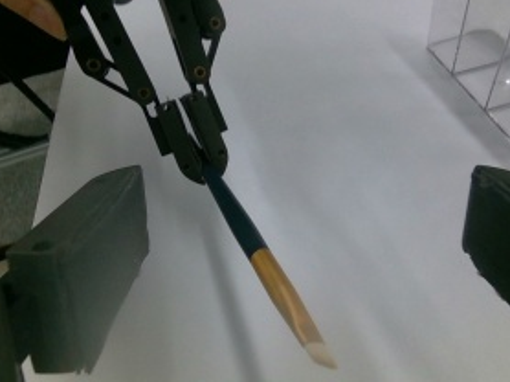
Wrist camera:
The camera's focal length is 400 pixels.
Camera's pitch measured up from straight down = 38°
